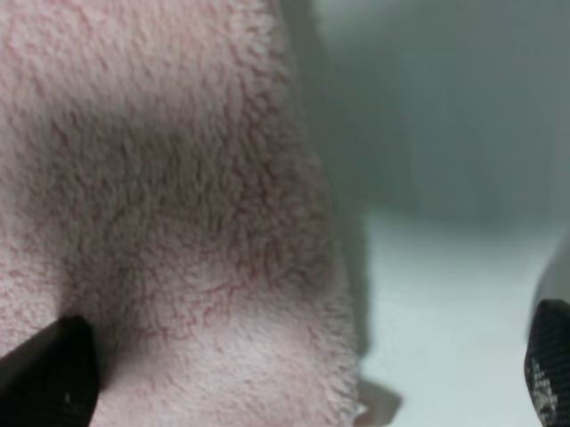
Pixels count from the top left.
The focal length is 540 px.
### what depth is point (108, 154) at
Roughly 3.8 inches.

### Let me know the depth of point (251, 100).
Roughly 3.6 inches.

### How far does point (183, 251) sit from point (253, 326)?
Roughly 0.8 inches.

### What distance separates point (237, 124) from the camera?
Roughly 3.6 inches.

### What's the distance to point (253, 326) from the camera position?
Roughly 4.3 inches.

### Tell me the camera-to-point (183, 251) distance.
Roughly 4.0 inches.

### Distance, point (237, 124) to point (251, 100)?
Roughly 0.2 inches.

